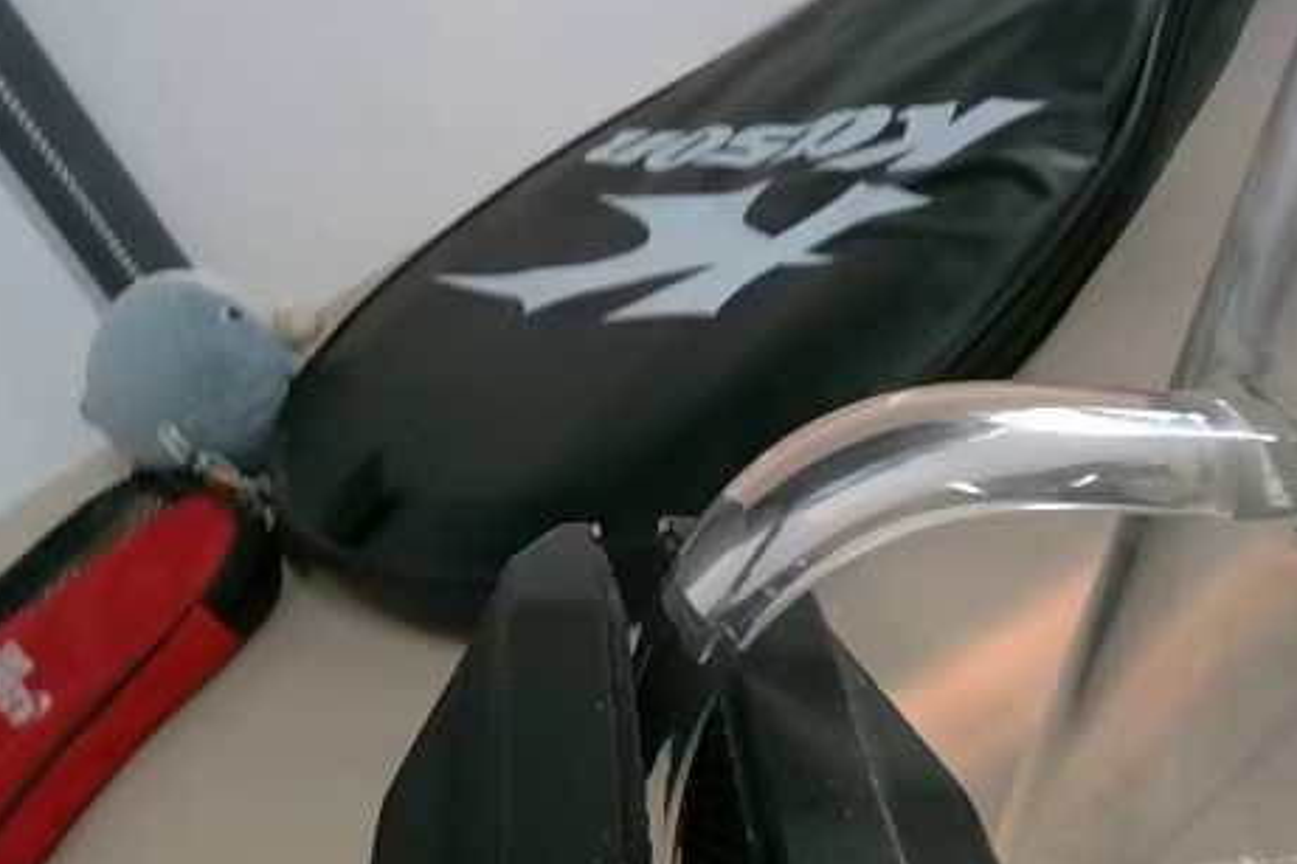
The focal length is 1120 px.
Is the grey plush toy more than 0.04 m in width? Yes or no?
yes
